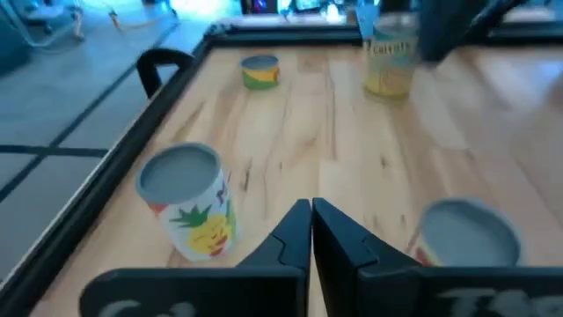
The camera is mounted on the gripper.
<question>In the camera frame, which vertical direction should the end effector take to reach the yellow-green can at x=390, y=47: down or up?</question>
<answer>up</answer>
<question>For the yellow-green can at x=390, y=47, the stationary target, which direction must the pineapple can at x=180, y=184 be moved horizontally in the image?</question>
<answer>right</answer>
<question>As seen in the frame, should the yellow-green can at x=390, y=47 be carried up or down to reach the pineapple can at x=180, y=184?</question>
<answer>down</answer>
